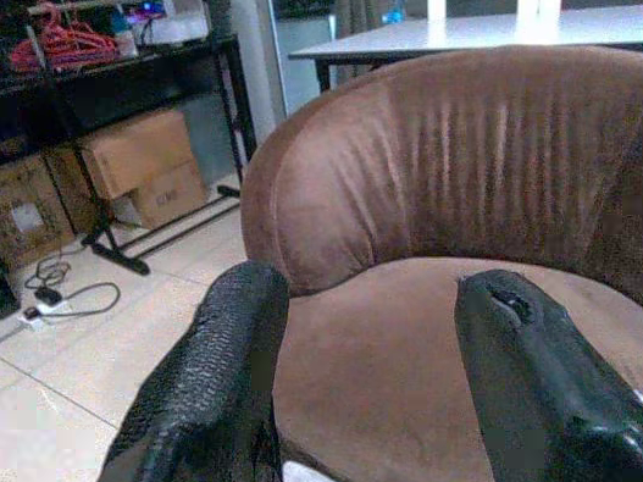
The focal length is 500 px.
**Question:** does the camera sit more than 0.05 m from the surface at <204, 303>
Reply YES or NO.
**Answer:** YES

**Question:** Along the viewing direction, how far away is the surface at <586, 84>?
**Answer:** roughly 0.834 m

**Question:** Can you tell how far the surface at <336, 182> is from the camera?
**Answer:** roughly 0.911 m

